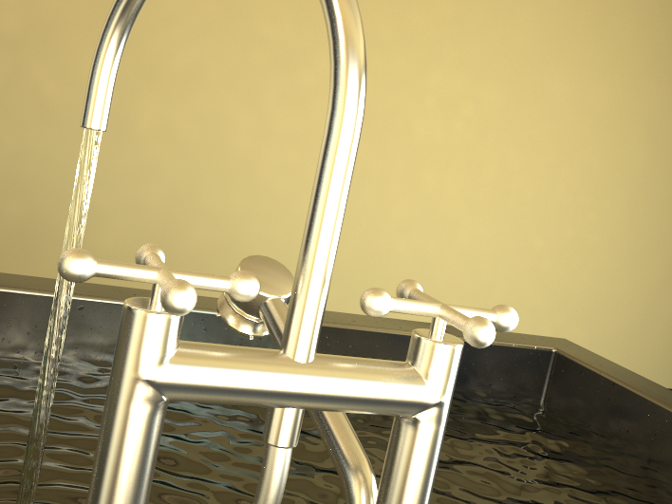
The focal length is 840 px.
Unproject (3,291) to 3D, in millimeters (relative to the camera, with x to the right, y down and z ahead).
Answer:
(-505, 60, 1285)

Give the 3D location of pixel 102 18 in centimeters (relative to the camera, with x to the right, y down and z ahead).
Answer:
(-98, -98, 349)

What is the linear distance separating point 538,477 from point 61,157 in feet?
9.17

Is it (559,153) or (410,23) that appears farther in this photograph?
(559,153)

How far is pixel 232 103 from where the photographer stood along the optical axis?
3.76 m

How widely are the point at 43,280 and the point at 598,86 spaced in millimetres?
3729

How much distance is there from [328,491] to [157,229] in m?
2.82

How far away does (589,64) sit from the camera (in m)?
4.41

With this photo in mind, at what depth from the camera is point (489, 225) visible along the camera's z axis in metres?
4.38

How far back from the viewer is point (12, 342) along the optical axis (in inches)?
51.3

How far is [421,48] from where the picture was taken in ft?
13.3

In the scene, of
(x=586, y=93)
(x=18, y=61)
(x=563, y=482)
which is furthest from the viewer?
(x=586, y=93)

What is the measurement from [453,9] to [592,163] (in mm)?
1183

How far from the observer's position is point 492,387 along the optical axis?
1646mm

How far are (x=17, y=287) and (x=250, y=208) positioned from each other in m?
2.61

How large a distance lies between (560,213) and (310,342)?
4.26 meters

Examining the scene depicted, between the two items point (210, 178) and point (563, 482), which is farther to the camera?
point (210, 178)

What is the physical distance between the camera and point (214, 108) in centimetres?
374

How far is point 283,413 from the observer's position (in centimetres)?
45

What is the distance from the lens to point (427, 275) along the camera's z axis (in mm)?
4305

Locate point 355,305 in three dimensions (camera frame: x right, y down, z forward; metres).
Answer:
(0.10, 0.26, 4.19)

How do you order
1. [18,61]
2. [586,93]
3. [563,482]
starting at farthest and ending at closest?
[586,93], [18,61], [563,482]

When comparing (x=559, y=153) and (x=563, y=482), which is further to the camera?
(x=559, y=153)
